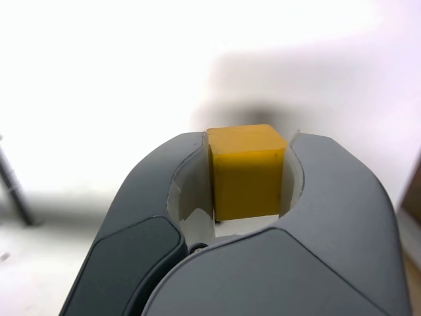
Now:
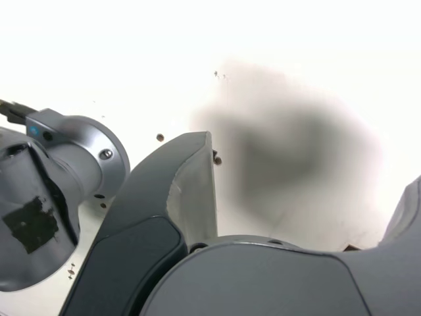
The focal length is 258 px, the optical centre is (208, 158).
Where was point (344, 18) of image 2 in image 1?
out of view
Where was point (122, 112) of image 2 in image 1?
out of view
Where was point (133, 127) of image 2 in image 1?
out of view
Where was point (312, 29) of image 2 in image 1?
out of view
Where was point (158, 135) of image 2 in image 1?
out of view
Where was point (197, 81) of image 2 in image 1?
out of view
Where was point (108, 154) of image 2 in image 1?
out of view
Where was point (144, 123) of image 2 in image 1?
out of view
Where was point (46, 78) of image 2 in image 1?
out of view
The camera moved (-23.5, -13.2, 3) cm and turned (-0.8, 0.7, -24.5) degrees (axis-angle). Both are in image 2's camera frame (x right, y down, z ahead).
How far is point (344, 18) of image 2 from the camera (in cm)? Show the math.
Match in image 1: out of view, so can't triangulate
Depth: about 18.9 cm
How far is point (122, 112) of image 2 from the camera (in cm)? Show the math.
Match in image 1: out of view, so can't triangulate
Depth: about 26.4 cm
